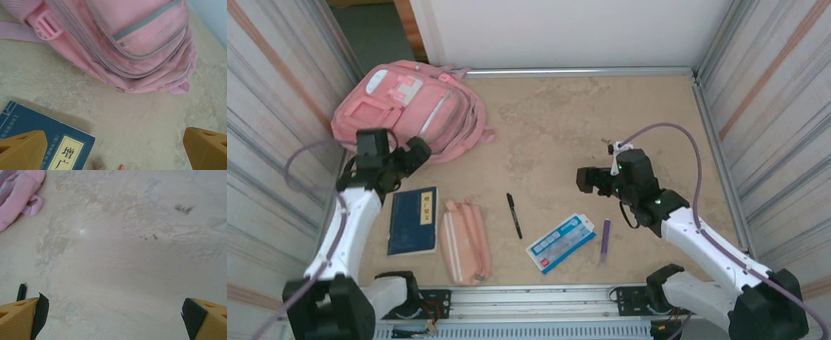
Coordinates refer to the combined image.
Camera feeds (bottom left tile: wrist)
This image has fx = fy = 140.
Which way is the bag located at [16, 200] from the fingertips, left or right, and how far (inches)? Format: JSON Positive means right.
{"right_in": -9.8}
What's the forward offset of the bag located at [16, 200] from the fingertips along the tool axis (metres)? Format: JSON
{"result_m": 0.303}
